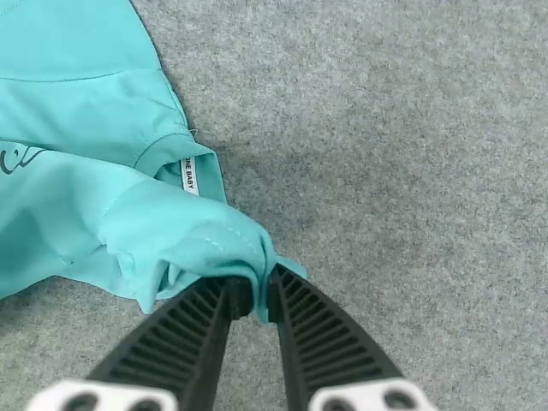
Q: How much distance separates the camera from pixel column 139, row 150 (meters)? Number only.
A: 0.271
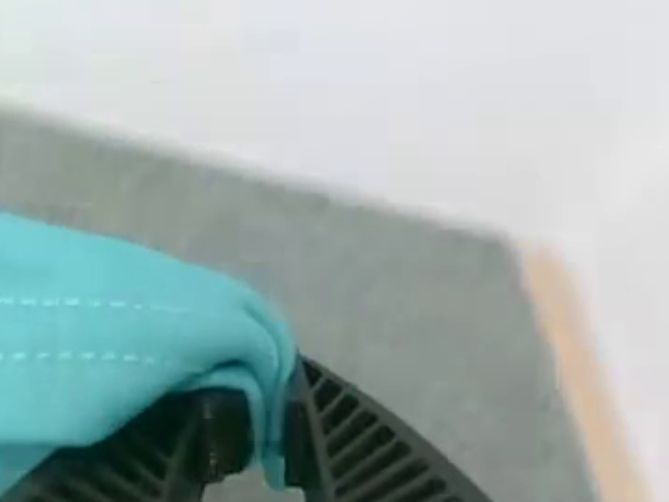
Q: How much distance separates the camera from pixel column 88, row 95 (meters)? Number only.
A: 0.562
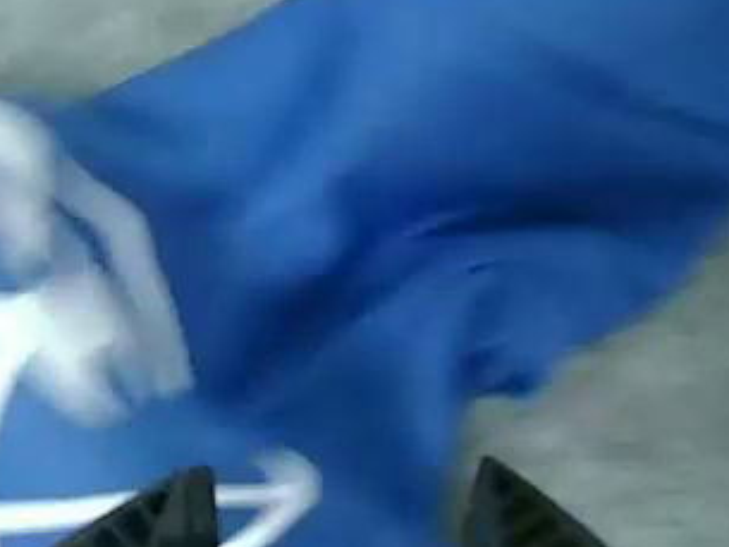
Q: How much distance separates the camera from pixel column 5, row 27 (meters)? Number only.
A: 0.242
